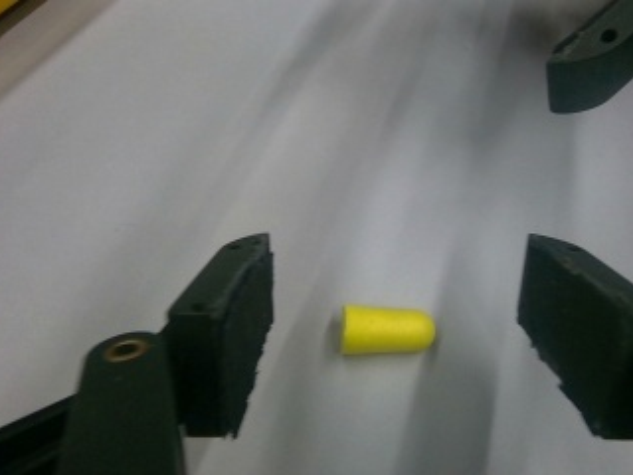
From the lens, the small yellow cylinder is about 11 cm away.
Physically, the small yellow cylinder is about 2 cm in length.
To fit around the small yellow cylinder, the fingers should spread 1 cm.
